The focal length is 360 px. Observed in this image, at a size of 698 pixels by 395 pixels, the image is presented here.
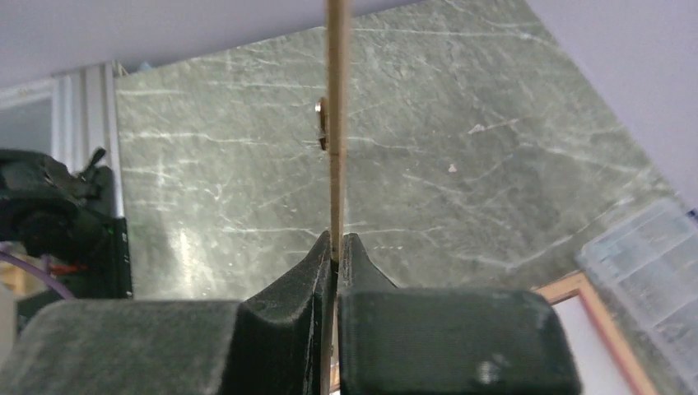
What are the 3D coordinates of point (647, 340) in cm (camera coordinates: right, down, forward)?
(32.1, 15.9, 38.9)

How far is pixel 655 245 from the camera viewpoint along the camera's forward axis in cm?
40.8

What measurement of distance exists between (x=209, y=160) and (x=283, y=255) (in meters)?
0.18

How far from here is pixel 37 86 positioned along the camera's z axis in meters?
0.54

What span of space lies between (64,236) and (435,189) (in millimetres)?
430

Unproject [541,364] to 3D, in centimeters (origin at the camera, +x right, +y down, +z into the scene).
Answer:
(1.6, 1.4, 3.0)

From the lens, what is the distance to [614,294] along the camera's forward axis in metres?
0.40

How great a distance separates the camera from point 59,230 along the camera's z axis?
36.1 centimetres

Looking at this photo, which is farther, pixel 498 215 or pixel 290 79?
pixel 290 79

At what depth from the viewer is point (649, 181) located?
48.4 centimetres

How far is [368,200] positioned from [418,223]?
0.235 ft

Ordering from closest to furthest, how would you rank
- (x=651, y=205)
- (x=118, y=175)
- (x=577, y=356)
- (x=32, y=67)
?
(x=577, y=356), (x=651, y=205), (x=118, y=175), (x=32, y=67)

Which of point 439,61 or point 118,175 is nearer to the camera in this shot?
point 118,175

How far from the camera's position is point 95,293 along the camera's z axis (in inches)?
16.27

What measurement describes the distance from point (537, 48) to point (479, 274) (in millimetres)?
397

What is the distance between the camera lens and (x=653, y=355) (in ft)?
1.29

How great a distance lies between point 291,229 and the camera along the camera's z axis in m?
0.46

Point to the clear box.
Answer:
(642, 263)
